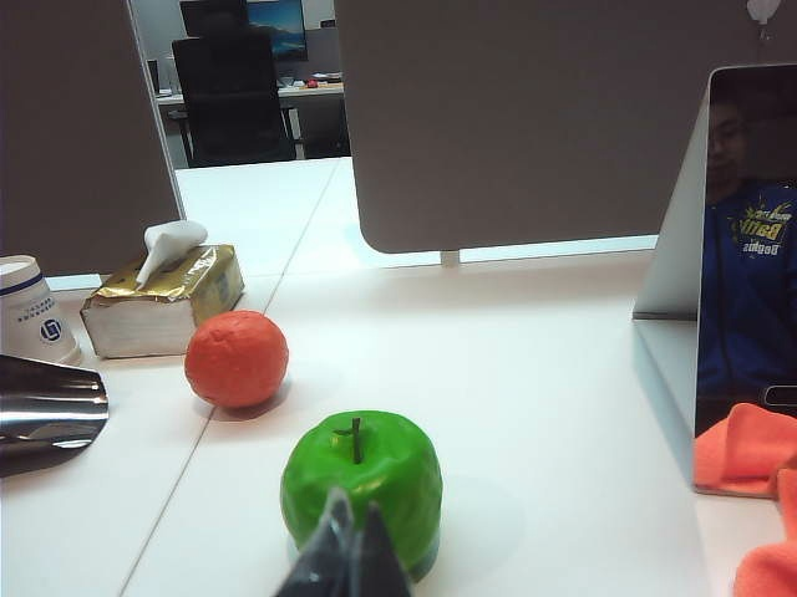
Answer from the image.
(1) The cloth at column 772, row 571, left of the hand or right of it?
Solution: right
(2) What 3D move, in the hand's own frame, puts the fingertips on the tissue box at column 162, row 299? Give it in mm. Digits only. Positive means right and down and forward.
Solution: (-206, 156, 359)
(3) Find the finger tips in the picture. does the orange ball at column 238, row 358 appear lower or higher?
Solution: higher
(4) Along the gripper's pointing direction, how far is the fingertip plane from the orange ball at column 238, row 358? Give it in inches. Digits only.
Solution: 10.0
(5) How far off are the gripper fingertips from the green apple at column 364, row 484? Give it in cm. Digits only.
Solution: 15.9
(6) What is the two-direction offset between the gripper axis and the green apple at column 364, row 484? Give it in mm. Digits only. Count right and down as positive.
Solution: (-11, 111)
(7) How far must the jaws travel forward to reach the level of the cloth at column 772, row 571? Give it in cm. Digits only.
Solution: 9.4
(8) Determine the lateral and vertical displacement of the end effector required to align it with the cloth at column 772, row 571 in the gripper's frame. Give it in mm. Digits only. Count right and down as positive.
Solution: (166, 143)
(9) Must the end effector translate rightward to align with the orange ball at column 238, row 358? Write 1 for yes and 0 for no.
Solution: 0
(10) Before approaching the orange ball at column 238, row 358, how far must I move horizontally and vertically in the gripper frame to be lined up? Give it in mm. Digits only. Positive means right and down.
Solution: (-110, 145)
